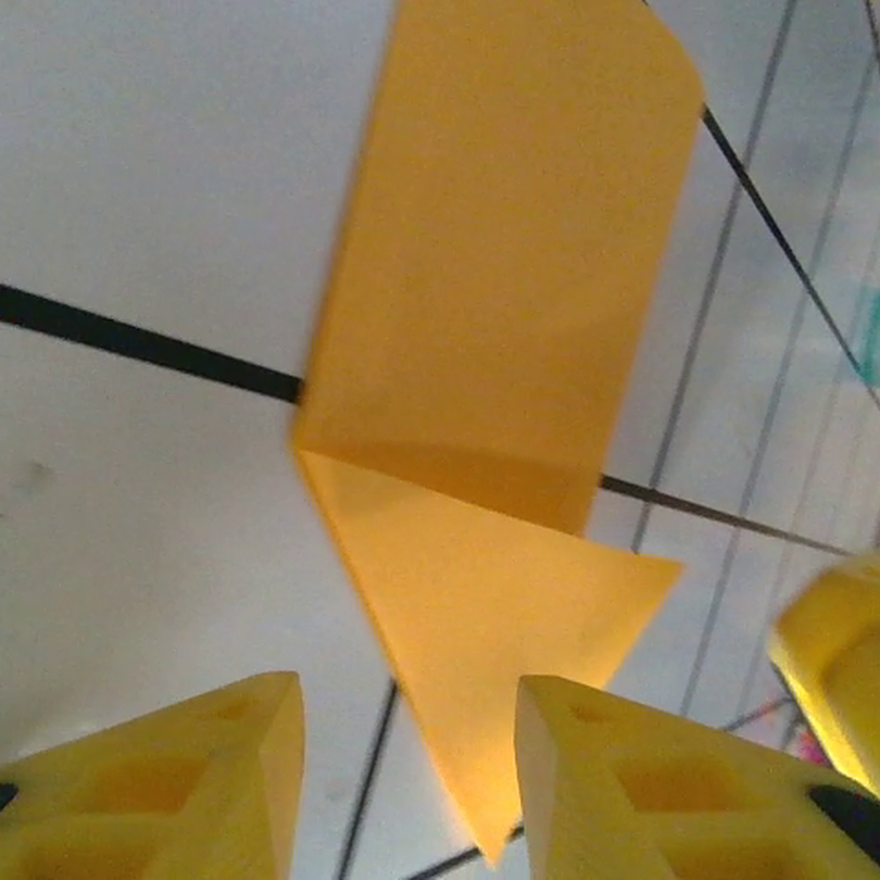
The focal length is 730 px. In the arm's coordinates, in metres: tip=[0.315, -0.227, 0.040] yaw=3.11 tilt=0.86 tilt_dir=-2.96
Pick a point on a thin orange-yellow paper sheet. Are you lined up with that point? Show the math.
Thin orange-yellow paper sheet: pixel (528, 145)
Going straight down, the gripper lands at: (258, 623)
Gap right in the image ≈ 0.067 m
Gap up in the image ≈ 0.073 m
Image right, in the arm's axes = (cos(yaw), sin(yaw)) = (cos(3.11), sin(3.11)) = (-1.000, 0.032)
Image up, in the arm's axes = (-sin(yaw), cos(yaw)) = (-0.032, -1.000)
Move = gap right × image right + gap up × image up = 0.067 × (-1.000, 0.032) + 0.073 × (-0.032, -1.000) = (-0.069, -0.071) m
Target = tip + move = (0.315, -0.227) + (-0.069, -0.071) = (0.246, -0.298) m
Length of the move = √((-0.069)² + (-0.071)²) = 0.099 m
Lined up (within 0.02 m)? 0.099 ≥ 0.02, so no
